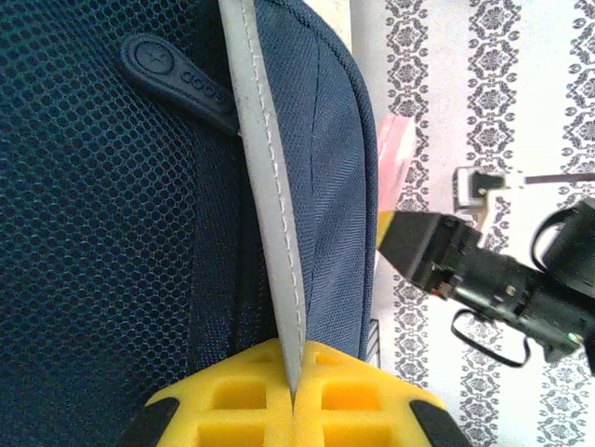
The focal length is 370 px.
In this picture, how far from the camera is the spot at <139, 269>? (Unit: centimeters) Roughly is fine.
The depth is 9 centimeters.

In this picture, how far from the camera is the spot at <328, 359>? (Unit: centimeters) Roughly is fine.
The depth is 8 centimeters.

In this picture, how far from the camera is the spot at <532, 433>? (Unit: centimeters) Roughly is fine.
The depth is 70 centimeters.

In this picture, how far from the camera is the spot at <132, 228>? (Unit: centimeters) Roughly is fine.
The depth is 8 centimeters.

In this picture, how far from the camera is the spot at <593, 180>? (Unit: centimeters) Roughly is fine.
The depth is 54 centimeters.

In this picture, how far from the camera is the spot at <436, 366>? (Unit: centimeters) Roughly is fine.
The depth is 76 centimeters.

